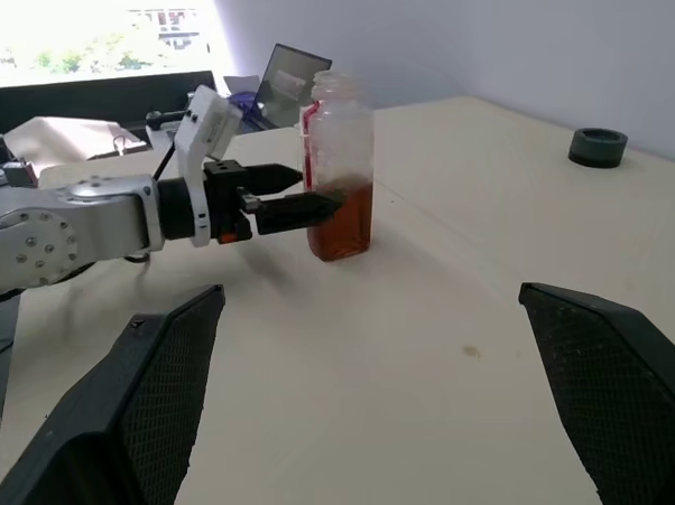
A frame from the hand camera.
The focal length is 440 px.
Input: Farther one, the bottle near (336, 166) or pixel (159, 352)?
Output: bottle near (336, 166)
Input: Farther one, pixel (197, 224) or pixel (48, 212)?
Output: pixel (197, 224)
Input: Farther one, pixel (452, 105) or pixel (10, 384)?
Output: pixel (452, 105)
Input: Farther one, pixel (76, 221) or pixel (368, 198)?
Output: pixel (368, 198)
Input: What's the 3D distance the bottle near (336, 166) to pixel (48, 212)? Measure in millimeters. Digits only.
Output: 204
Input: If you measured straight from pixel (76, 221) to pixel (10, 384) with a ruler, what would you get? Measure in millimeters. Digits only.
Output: 120
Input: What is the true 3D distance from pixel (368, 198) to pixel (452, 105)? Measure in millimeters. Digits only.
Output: 533
